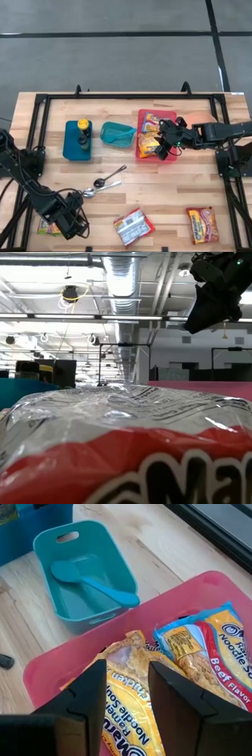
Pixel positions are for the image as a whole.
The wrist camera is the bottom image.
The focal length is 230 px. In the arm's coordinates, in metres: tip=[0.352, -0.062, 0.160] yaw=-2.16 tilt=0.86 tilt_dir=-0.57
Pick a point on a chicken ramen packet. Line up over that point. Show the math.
Chicken ramen packet: at (127, 678)
Going straight down, the gripper lands at: (121, 713)
Error right in the image ≈ 0.007 m
Error up in the image ≈ 0.035 m
Image right, in the arm's axes = (cos(yaw), sin(yaw)) = (cos(-2.16), sin(-2.16)) = (-0.556, -0.831)
Image up, in the arm's axes = (-sin(yaw), cos(yaw)) = (0.831, -0.556)
Move = error right × image right + error up × image up = 0.007 × (-0.556, -0.831) + 0.035 × (0.831, -0.556) = (0.025, -0.025) m
New position = tip + move = (0.352, -0.062) + (0.025, -0.025) = (0.377, -0.087) m
Length of the move = √(0.025² + (-0.025)²) = 0.035 m
Already lined up (within 0.02 m)? 0.035 ≥ 0.02, so no
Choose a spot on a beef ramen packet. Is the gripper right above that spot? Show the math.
Beef ramen packet: at (219, 655)
Going straight down, the gripper lands at: (121, 713)
Error right in the image ≈ 0.105 m
Error up in the image ≈ 0.056 m
Image right, in the arm's axes = (cos(yaw), sin(yaw)) = (cos(-2.16), sin(-2.16)) = (-0.556, -0.831)
Image up, in the arm's axes = (-sin(yaw), cos(yaw)) = (0.831, -0.556)
Move = error right × image right + error up × image up = 0.105 × (-0.556, -0.831) + 0.056 × (0.831, -0.556) = (-0.012, -0.118) m
New position = tip + move = (0.352, -0.062) + (-0.012, -0.118) = (0.340, -0.180) m
Length of the move = √((-0.012)² + (-0.118)²) = 0.119 m
Lined up (within 0.02 m)? 0.119 ≥ 0.02, so no
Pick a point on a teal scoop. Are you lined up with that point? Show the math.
Teal scoop: at (92, 584)
Going straight down, the gripper lands at: (121, 713)
Error right in the image ≈ -0.033 m
Error up in the image ≈ 0.159 m
Image right, in the arm's axes = (cos(yaw), sin(yaw)) = (cos(-2.16), sin(-2.16)) = (-0.556, -0.831)
Image up, in the arm's axes = (-sin(yaw), cos(yaw)) = (0.831, -0.556)
Move = error right × image right + error up × image up = -0.033 × (-0.556, -0.831) + 0.159 × (0.831, -0.556) = (0.150, -0.061) m
New position = tip + move = (0.352, -0.062) + (0.150, -0.061) = (0.502, -0.123) m
Length of the move = √(0.150² + (-0.061)²) = 0.162 m
Lined up (within 0.02 m)? 0.162 ≥ 0.02, so no
